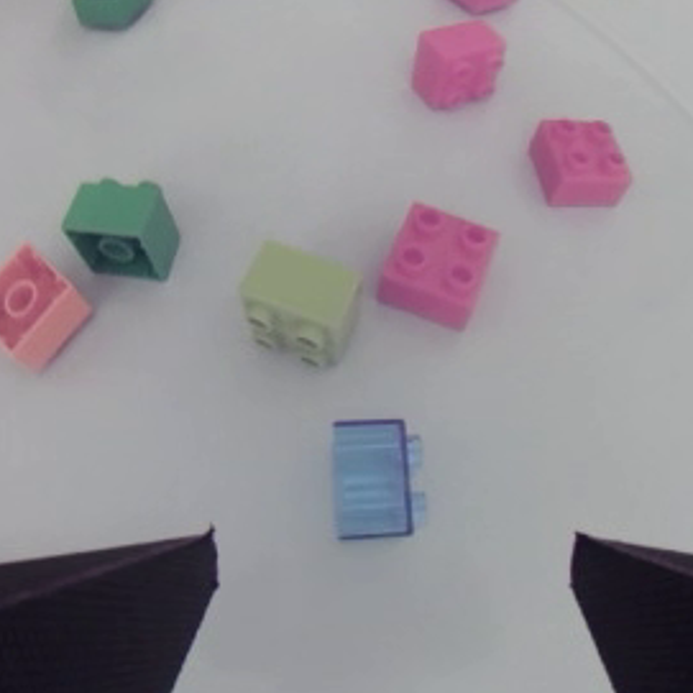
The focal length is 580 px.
how far away is the translucent light-blue brick from the camera in this shot
[centimeters] -> 15.2 cm
how long is the translucent light-blue brick actually, not in the image
[centimeters] -> 3.0 cm
Any idea how wide the translucent light-blue brick is in centimeters? -> 1.9 cm
